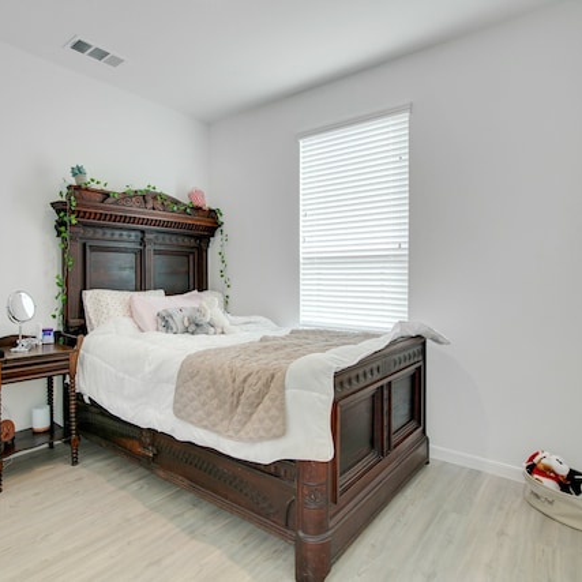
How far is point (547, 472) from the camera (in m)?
2.26
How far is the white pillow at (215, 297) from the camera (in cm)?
399.1
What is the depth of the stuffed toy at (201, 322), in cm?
315.4
